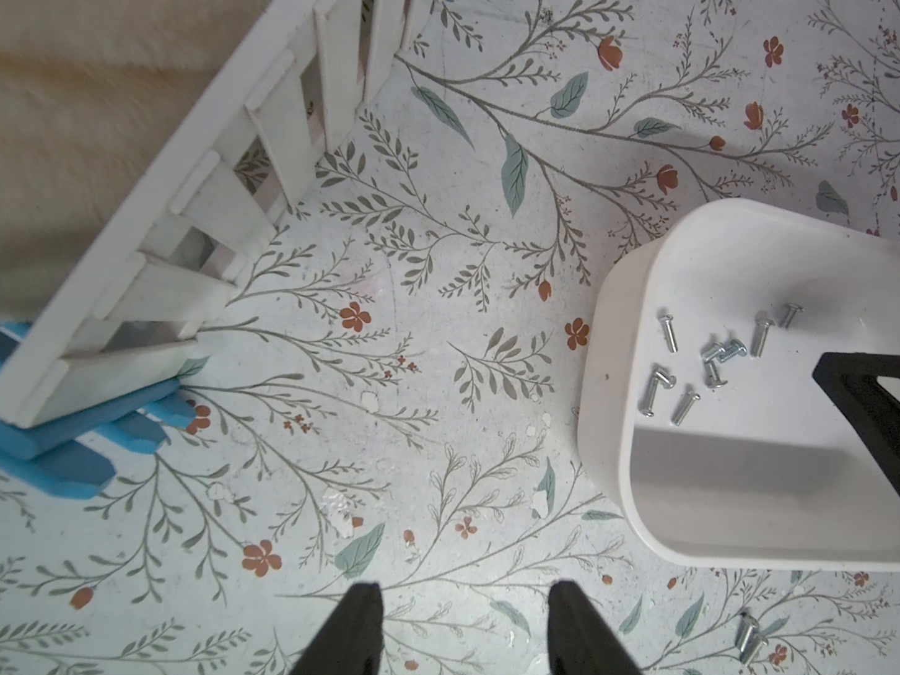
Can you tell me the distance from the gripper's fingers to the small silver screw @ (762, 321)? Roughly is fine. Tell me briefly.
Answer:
Measured from the fingertips, the small silver screw @ (762, 321) is 27 cm away.
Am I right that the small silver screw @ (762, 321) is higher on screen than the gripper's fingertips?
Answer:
Yes.
